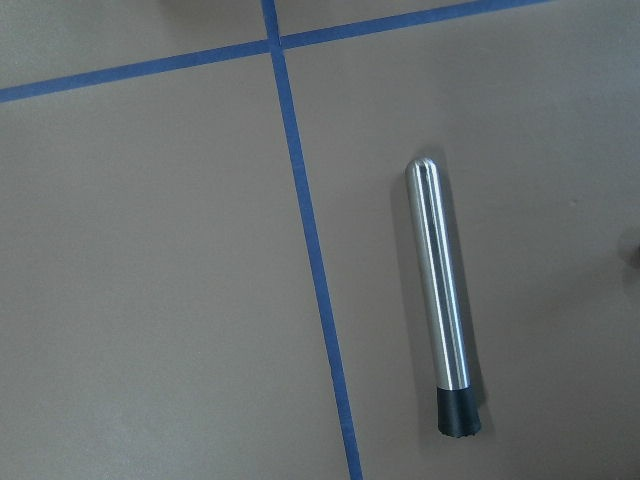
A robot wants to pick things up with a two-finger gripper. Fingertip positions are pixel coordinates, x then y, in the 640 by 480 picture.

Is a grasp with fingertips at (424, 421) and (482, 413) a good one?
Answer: No

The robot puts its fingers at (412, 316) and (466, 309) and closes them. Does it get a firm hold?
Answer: Yes

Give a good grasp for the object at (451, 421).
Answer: [[408, 299], [467, 291]]

